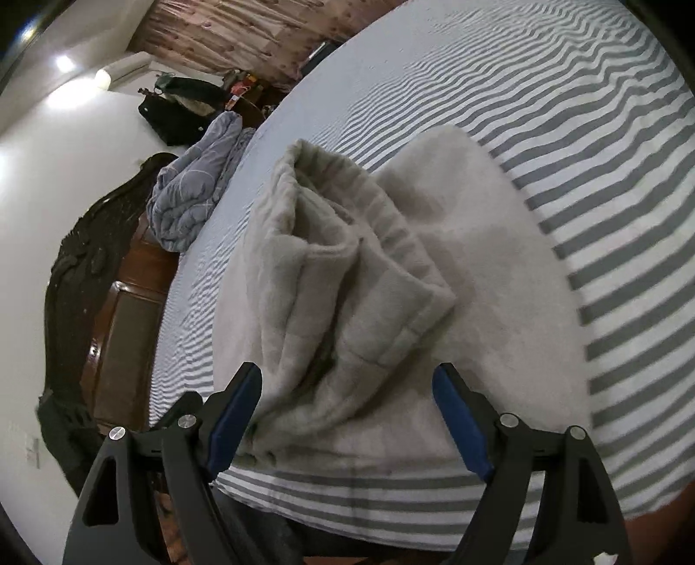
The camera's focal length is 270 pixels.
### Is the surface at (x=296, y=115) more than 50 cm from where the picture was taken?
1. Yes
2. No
1

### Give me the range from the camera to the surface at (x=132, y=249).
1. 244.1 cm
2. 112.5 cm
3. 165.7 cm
2

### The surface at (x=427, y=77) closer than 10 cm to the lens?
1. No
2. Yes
1

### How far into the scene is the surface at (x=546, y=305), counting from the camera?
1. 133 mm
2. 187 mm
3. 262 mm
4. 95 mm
4

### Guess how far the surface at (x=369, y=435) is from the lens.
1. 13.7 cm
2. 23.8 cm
1

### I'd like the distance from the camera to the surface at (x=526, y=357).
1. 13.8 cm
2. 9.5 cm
2

